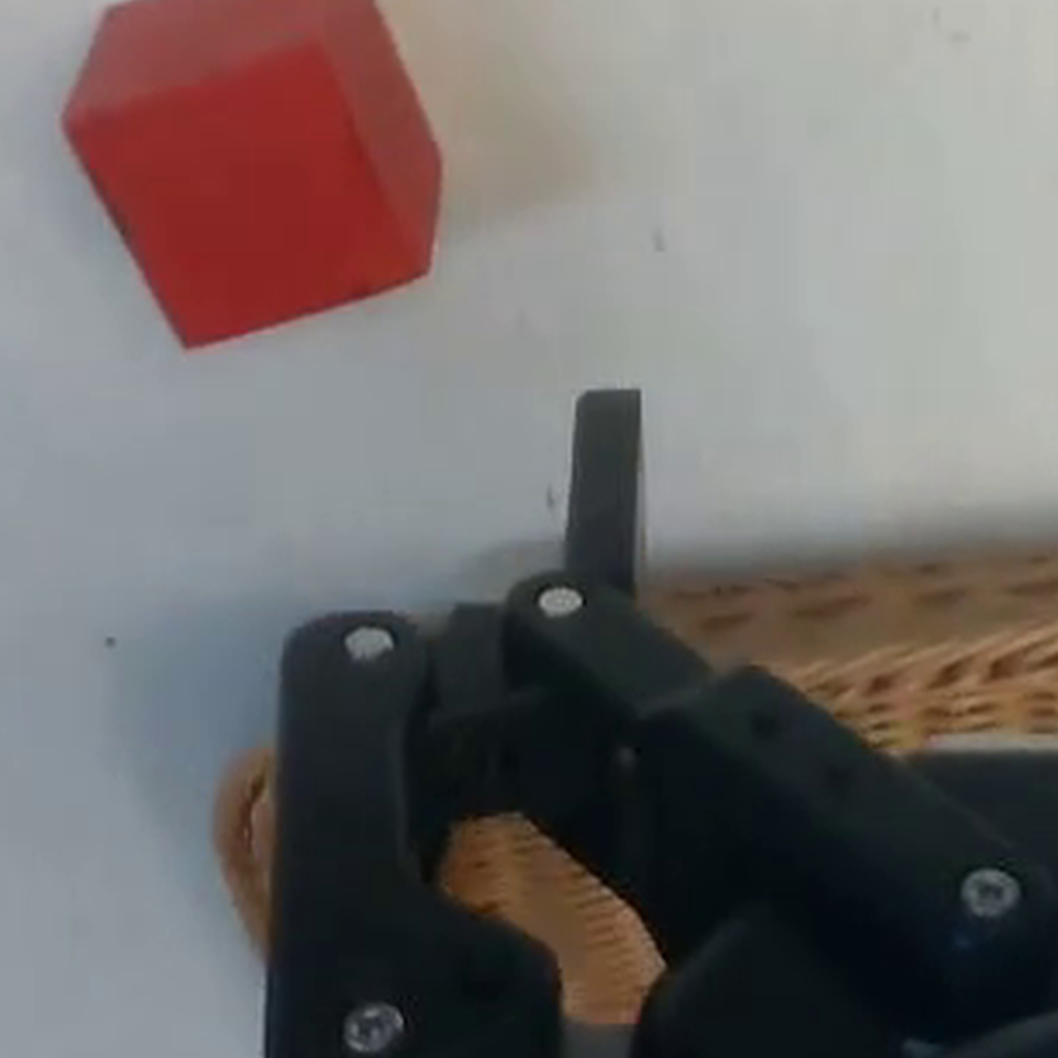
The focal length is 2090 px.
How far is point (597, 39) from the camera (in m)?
0.412
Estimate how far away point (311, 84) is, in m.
0.363
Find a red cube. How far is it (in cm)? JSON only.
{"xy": [249, 132], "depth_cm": 36.8}
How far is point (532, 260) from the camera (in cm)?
44.2
